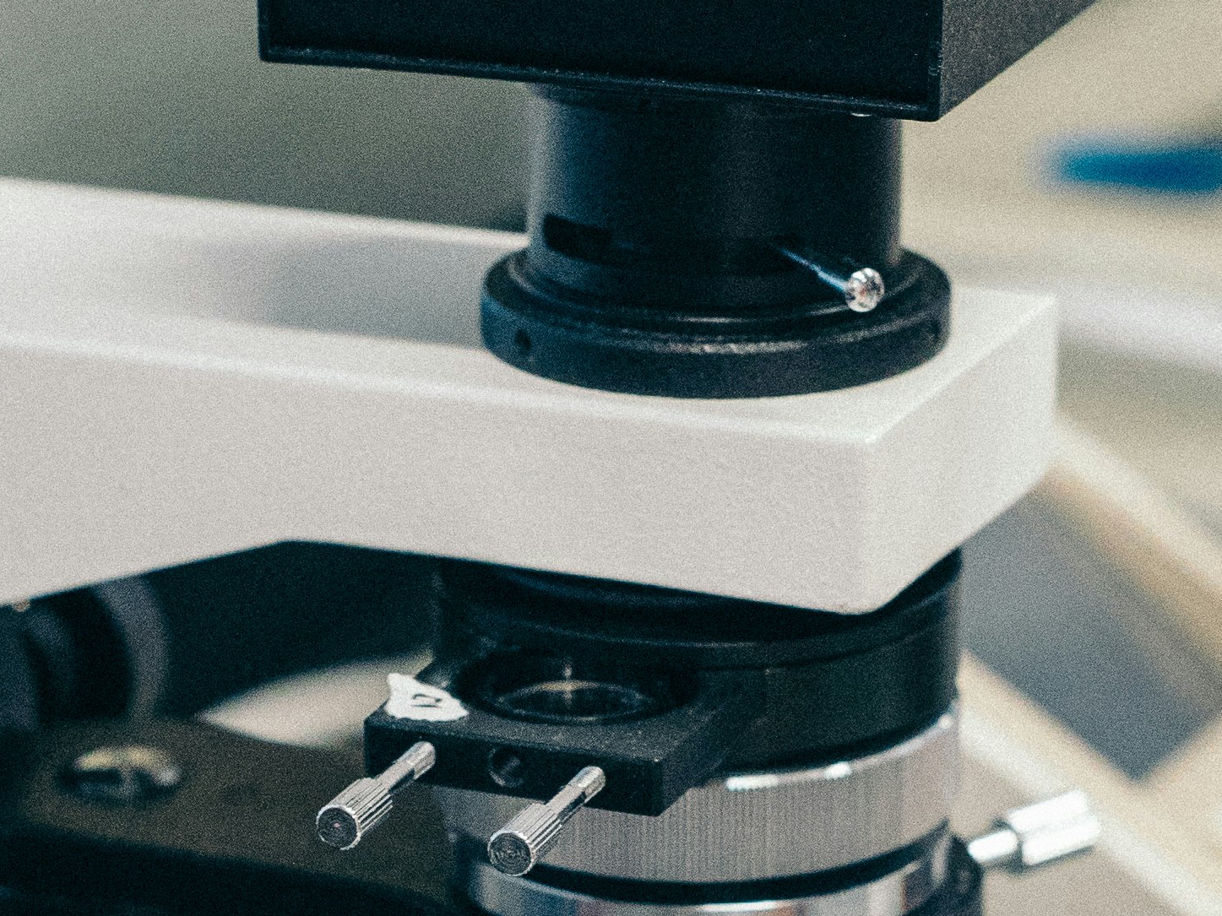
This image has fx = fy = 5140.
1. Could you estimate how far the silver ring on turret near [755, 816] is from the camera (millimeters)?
575 millimeters
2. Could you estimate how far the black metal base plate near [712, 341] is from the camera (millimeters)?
566 millimeters
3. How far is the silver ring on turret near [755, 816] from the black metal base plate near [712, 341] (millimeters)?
53 millimeters
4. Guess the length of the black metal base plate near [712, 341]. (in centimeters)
5.1 centimeters
